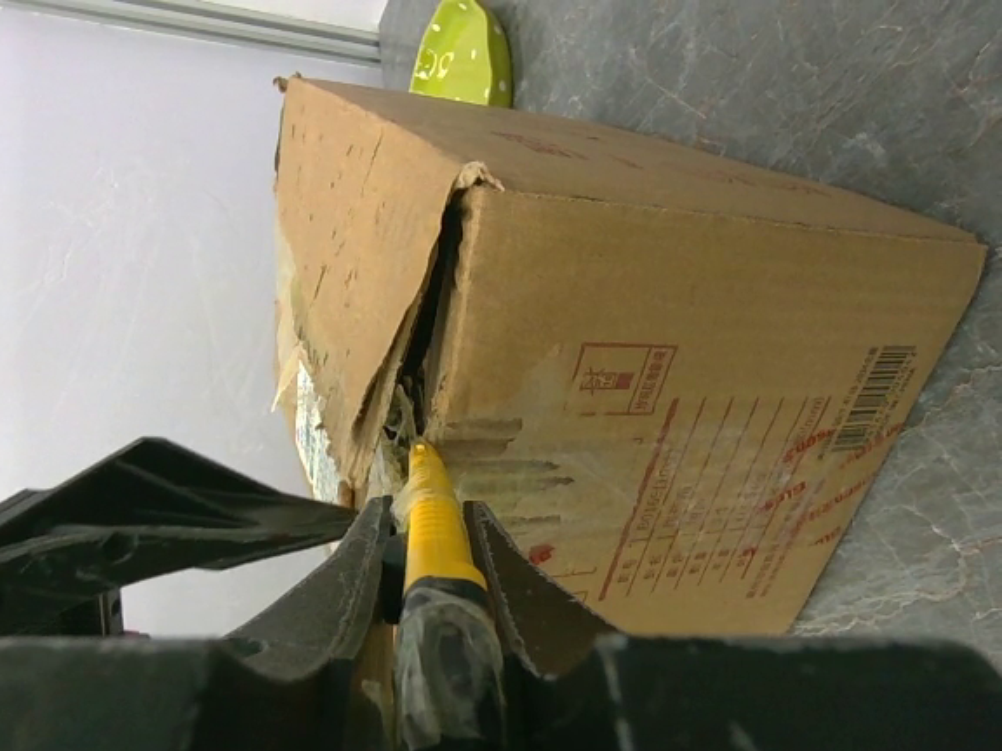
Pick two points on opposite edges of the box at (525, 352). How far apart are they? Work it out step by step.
Real size ≈ 25.0 cm
Edge pixels: (286, 286), (886, 452)
Apparent size = √((886 - 286)² + (452 - 286)²) = 623 px
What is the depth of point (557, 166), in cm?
18.5
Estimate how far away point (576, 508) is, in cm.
20.3
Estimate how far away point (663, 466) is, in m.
0.21
